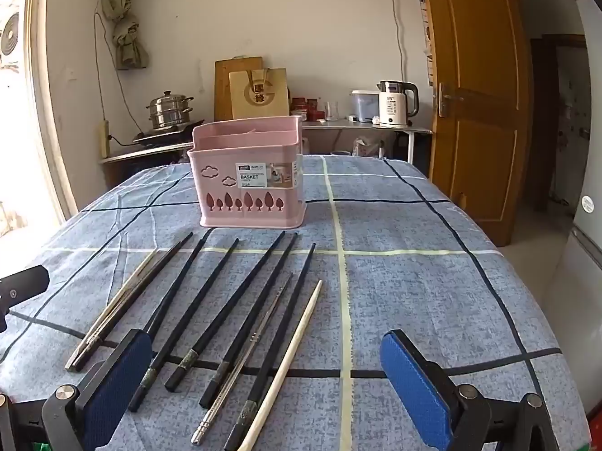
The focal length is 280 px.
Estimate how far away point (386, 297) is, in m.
0.230
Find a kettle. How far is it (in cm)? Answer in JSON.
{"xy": [395, 113], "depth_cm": 109.6}
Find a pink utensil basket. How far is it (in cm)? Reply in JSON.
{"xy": [246, 166], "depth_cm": 33.4}
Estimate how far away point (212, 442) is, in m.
0.138
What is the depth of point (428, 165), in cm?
123.7
